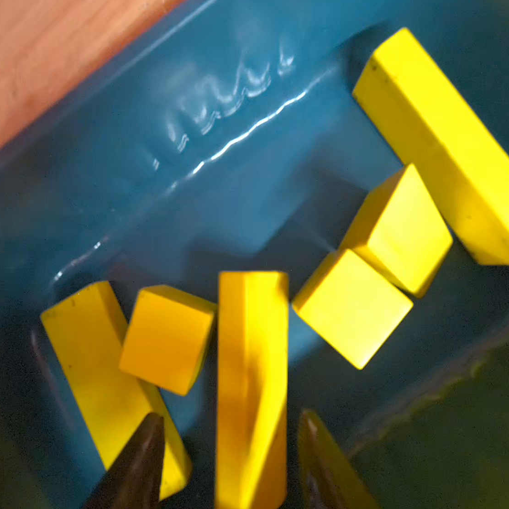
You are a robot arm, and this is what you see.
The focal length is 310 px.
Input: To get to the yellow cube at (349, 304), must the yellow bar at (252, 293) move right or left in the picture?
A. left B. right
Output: B
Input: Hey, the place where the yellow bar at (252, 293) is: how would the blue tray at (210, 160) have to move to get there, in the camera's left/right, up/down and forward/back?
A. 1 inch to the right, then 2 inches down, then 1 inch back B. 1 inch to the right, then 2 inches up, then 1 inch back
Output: A
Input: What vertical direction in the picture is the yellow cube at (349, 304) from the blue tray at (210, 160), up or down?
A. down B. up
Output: A
